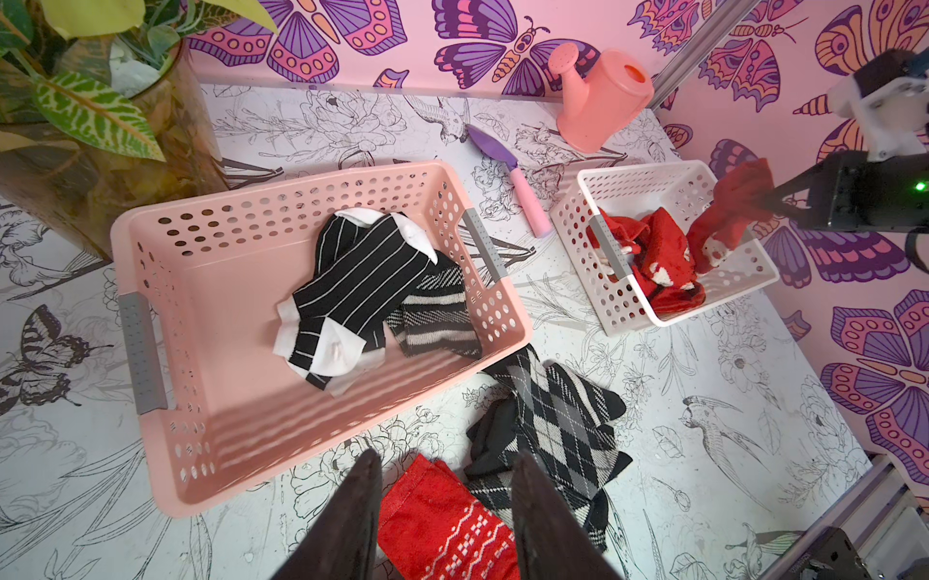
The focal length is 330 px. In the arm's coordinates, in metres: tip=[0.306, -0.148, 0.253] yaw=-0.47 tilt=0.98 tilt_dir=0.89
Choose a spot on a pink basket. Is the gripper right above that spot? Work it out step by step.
Pink basket: at (211, 256)
Going straight down, the gripper lands at: (368, 465)
Error right in the image: about -0.171 m
Error up in the image: about 0.168 m
Image right, in the arm's axes = (cos(yaw), sin(yaw)) = (cos(-0.47), sin(-0.47)) = (0.892, -0.453)
Image up, in the arm's axes = (-sin(yaw), cos(yaw)) = (0.453, 0.892)
Move = error right * image right + error up * image up = -0.171 * (0.892, -0.453) + 0.168 * (0.453, 0.892) = (-0.076, 0.227) m
New position = tip + move = (0.306, -0.148) + (-0.076, 0.227) = (0.230, 0.079) m
Distance to move = sqrt((-0.076)^2 + 0.227^2) = 0.239 m
Lined up (within 0.02 m)? 0.239 >= 0.02, so no
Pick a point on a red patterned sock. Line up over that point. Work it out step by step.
Red patterned sock: at (440, 534)
Going straight down, the gripper lands at: (368, 465)
Error right in the image: about 0.062 m
Error up in the image: about -0.048 m
Image right, in the arm's axes = (cos(yaw), sin(yaw)) = (cos(-0.47), sin(-0.47)) = (0.892, -0.453)
Image up, in the arm's axes = (-sin(yaw), cos(yaw)) = (0.453, 0.892)
Move = error right * image right + error up * image up = 0.062 * (0.892, -0.453) + (-0.048) * (0.453, 0.892) = (0.034, -0.071) m
New position = tip + move = (0.306, -0.148) + (0.034, -0.071) = (0.340, -0.219) m
Distance to move = sqrt(0.034^2 + (-0.071)^2) = 0.079 m
Lined up to begin with (within 0.02 m)? 0.079 >= 0.02, so no
